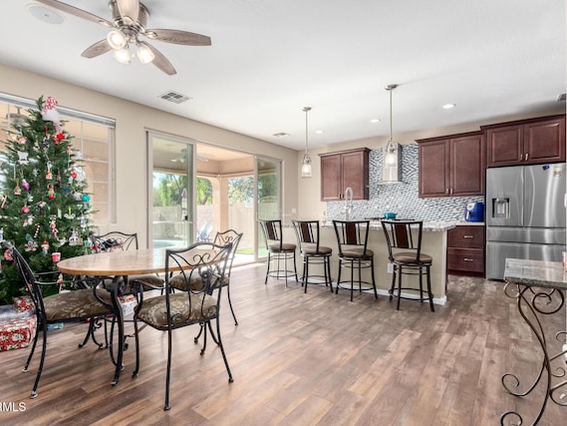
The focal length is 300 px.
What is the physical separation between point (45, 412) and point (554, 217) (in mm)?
6054

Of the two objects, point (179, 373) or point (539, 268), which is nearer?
point (539, 268)

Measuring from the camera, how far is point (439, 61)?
330 centimetres

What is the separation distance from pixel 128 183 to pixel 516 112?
6171mm

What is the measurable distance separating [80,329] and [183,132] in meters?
3.33

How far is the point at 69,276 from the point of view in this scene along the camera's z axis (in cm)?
310

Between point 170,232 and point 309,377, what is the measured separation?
3606 millimetres

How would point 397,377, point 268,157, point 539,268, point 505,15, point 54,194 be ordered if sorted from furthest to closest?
point 268,157
point 54,194
point 505,15
point 397,377
point 539,268

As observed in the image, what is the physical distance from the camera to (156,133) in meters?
4.68

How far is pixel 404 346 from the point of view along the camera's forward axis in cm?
250

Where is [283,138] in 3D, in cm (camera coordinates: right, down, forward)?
(-1, -161, 655)

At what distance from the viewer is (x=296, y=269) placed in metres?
4.87

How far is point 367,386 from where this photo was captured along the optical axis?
193 cm

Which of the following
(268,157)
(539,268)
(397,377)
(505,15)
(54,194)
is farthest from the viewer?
(268,157)

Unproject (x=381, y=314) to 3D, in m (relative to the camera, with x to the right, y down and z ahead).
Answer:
(1.04, 1.08, 3.28)

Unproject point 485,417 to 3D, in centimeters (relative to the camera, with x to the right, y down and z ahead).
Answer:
(108, 109, 166)

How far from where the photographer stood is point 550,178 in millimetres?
4562

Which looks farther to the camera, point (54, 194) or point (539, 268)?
point (54, 194)

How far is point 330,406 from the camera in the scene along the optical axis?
5.67 feet

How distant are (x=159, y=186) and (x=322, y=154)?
375 cm

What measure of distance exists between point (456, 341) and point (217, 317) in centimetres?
201

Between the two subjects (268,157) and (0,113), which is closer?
(0,113)

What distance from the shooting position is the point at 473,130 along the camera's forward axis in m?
5.56
